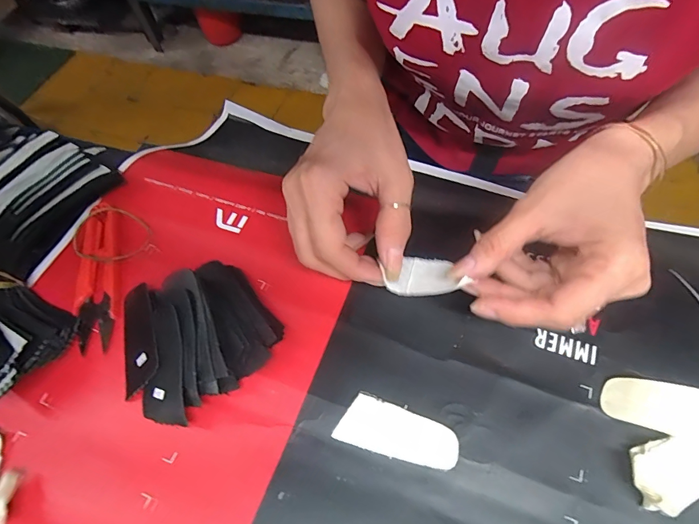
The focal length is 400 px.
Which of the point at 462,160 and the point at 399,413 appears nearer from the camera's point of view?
the point at 399,413

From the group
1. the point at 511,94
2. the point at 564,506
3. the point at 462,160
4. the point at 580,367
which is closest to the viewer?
the point at 564,506

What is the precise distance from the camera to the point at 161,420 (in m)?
0.244

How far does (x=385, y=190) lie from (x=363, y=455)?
0.157 meters

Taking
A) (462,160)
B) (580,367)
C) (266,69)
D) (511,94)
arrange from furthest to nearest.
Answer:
(266,69) → (462,160) → (511,94) → (580,367)

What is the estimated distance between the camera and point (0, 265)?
0.275m

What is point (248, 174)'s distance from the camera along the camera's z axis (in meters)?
0.350

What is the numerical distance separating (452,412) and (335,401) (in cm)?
7.1

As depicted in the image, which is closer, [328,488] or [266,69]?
[328,488]

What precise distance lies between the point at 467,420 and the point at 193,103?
175.0 cm

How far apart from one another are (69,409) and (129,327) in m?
0.059

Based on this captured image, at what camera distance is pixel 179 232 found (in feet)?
1.039

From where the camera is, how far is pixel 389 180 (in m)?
0.246

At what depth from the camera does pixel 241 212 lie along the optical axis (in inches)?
12.59

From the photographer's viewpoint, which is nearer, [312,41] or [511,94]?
[511,94]

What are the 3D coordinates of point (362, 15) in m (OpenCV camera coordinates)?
(0.011, -0.206, 0.336)

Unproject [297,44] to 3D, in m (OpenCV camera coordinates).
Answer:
(-0.215, -0.908, 1.687)

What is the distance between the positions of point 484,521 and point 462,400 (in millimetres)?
62

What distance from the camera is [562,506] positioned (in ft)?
0.702

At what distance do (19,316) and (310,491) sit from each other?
0.217 metres

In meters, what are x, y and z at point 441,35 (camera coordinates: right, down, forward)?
(0.059, -0.145, 0.257)

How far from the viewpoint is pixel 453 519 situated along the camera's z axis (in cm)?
21.5

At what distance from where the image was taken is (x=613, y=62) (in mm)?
235
